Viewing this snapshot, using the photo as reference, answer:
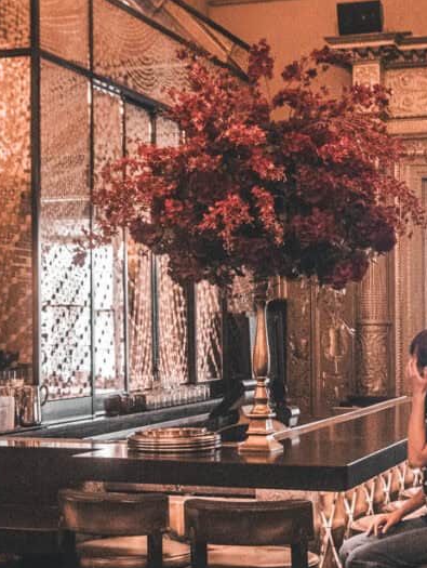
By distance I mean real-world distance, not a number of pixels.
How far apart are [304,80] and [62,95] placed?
9.40 ft

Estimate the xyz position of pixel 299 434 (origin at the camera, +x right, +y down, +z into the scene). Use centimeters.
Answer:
(38, 67, 493)

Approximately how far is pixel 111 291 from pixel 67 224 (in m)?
0.97

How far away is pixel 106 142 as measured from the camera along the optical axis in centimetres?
784

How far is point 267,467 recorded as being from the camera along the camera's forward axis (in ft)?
13.0

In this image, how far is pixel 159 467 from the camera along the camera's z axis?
13.5ft

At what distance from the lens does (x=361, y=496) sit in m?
5.12

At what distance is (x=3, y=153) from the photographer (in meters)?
6.71

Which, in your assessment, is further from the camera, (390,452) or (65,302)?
(65,302)

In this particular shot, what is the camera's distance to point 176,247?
4539 mm

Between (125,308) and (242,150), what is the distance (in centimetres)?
390

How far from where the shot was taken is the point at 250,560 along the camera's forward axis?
3827 millimetres

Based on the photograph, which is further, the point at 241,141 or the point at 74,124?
the point at 74,124

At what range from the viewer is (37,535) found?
13.5ft

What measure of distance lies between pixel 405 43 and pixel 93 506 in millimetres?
7763

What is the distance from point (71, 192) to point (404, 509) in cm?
362

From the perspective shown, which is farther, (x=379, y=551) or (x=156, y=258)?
(x=156, y=258)

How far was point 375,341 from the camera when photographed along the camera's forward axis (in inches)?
418

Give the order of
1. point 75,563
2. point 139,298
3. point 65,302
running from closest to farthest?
point 75,563
point 65,302
point 139,298

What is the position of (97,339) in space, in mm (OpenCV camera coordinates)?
(-778, 373, 7564)

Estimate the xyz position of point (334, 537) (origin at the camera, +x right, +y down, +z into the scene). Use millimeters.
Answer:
(512, 1070, 4664)

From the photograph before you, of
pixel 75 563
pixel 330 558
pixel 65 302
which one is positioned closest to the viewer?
pixel 75 563

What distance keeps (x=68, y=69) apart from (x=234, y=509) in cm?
426
